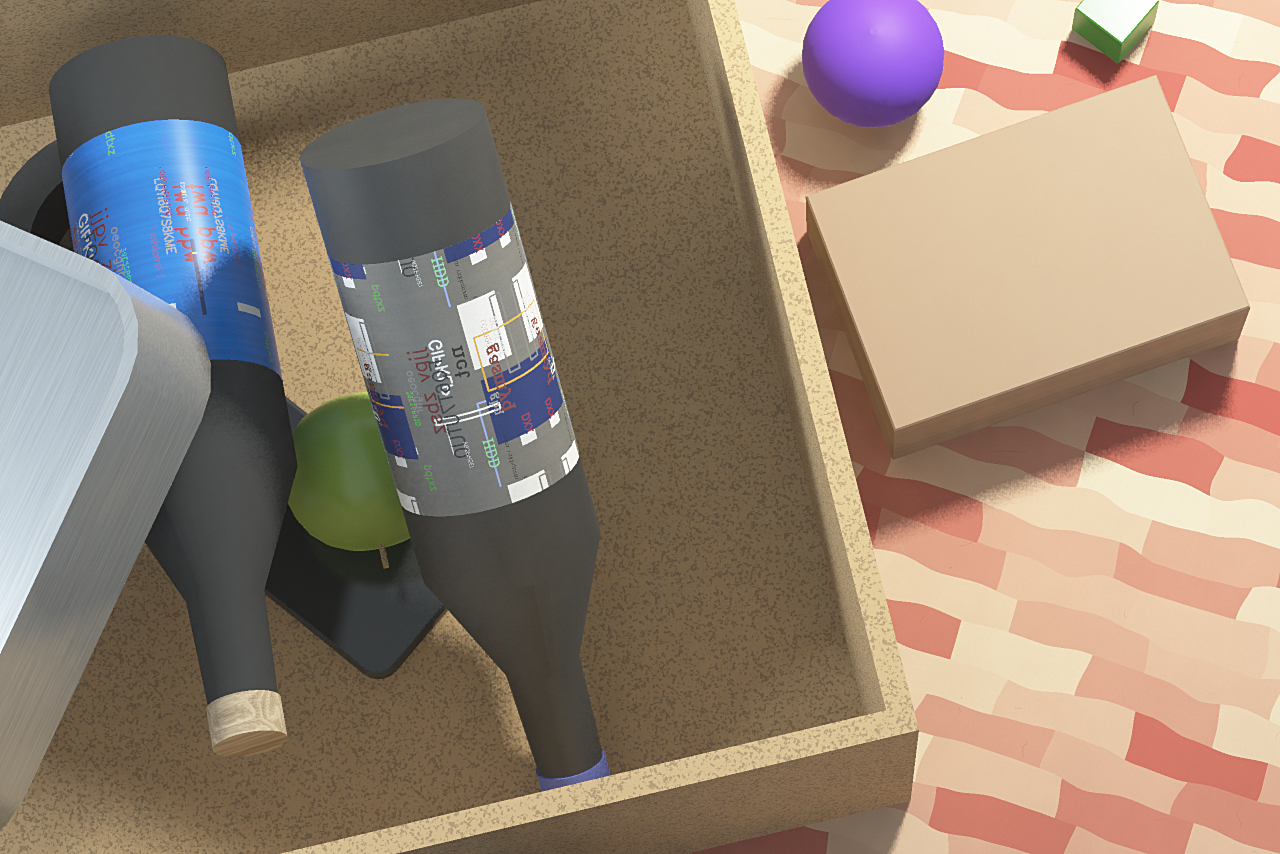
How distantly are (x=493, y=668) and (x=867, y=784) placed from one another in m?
0.18

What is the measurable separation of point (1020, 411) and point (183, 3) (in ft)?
1.31

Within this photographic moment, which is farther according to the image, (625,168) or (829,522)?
(625,168)

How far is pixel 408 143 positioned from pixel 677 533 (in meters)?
0.25

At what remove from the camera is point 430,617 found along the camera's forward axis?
1669 mm

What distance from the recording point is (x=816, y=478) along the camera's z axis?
5.239ft

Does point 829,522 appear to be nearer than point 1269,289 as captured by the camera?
Yes

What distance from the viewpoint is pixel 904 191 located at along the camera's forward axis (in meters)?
1.67

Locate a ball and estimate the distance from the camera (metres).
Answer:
(872, 60), 1.672 metres

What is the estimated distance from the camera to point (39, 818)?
1664mm

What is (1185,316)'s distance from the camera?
1.65 metres

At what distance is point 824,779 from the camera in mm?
1547

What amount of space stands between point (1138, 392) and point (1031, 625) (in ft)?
0.37

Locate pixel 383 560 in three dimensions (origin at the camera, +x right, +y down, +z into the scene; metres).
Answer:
(-0.108, 0.056, 1.639)

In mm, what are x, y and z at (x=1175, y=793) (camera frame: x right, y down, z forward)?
(227, 155, 1646)

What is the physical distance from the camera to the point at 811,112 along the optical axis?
173.0cm

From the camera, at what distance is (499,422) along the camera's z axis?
5.064 ft
